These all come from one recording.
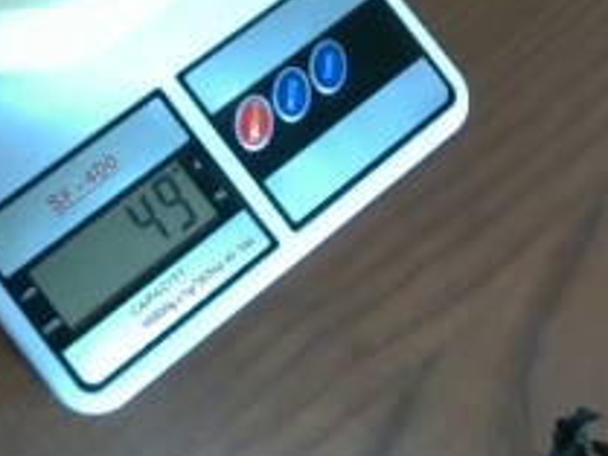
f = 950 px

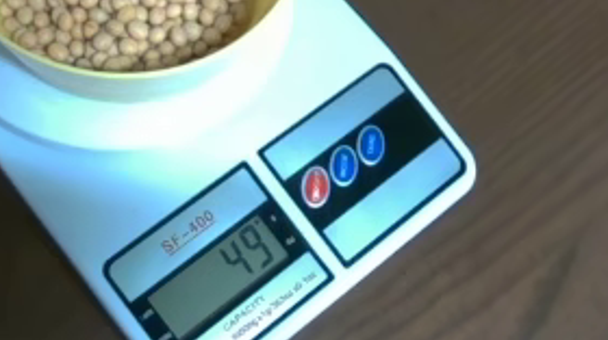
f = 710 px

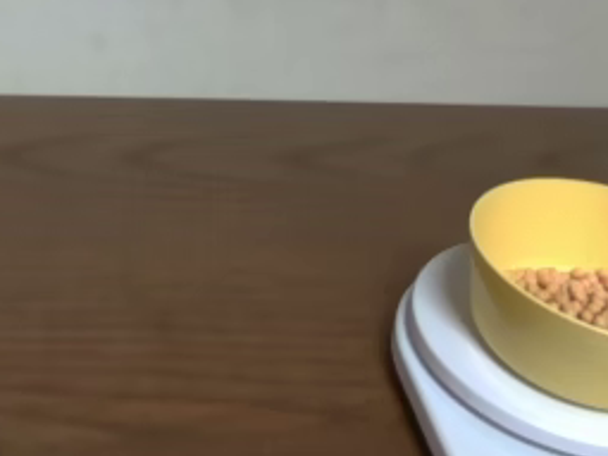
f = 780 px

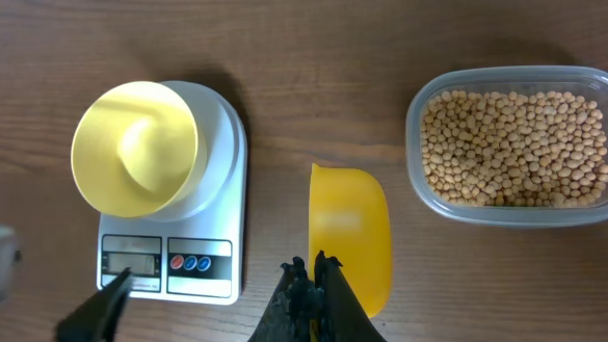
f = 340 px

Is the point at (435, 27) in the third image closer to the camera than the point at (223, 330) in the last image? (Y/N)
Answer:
N
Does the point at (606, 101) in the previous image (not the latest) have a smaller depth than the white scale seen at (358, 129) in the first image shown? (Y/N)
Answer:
N
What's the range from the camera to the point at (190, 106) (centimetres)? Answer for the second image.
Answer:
25.2
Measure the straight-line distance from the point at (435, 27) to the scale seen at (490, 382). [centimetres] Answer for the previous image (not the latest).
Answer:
38.7
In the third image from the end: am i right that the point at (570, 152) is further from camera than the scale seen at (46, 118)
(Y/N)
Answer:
Y
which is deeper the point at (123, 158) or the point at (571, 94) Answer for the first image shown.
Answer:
point at (571, 94)
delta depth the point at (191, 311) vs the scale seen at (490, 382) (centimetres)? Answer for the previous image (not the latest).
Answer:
6.8
